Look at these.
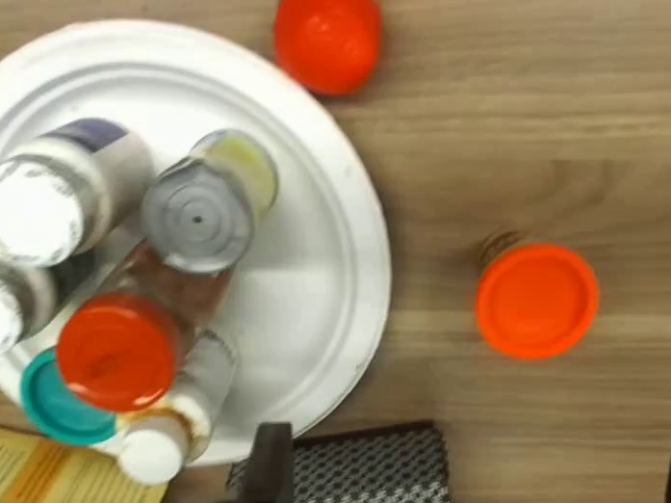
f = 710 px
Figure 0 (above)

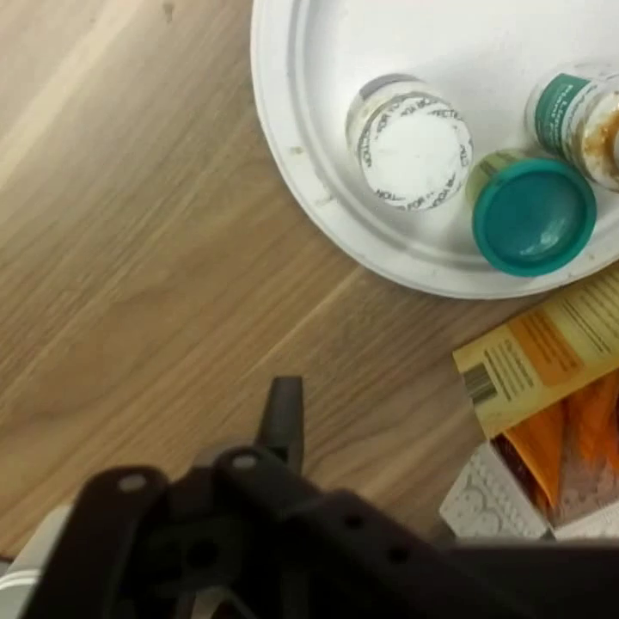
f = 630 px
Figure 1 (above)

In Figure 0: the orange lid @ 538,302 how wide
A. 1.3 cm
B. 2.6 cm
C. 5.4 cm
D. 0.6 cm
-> C.
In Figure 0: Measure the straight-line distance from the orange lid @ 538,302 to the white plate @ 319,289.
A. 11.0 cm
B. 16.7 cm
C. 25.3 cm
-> A.
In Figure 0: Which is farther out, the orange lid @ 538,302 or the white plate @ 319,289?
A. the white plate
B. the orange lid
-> A.
